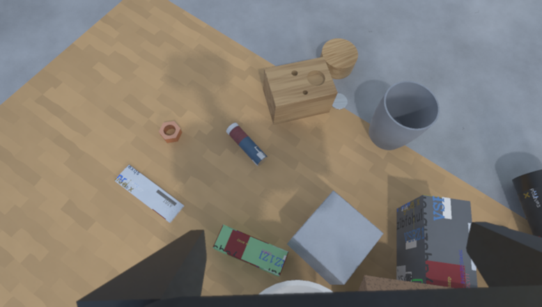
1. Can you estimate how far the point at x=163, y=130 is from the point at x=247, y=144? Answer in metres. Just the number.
0.088
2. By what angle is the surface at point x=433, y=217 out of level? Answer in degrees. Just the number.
0
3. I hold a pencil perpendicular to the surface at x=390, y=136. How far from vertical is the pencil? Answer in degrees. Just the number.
86
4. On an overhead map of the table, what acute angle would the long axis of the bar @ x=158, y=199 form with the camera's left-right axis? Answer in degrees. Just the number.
35
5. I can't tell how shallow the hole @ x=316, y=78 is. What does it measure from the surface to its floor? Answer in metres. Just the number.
0.006
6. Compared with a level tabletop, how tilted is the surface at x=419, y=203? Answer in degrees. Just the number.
90
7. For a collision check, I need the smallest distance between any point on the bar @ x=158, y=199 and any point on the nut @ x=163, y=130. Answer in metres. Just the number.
0.041
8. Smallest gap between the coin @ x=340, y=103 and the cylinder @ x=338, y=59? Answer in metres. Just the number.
0.020
